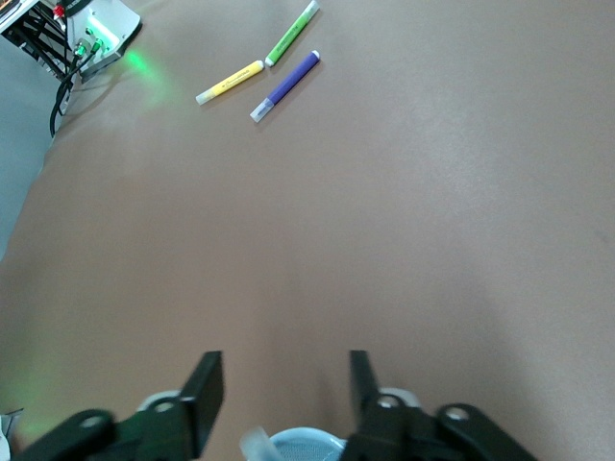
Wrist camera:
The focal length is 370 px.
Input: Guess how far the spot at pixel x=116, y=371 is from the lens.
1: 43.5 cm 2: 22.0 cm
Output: 1
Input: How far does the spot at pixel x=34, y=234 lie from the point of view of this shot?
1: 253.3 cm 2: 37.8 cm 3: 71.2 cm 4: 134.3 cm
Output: 3
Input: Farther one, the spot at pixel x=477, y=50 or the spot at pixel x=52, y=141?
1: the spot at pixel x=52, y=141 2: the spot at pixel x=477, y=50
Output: 1
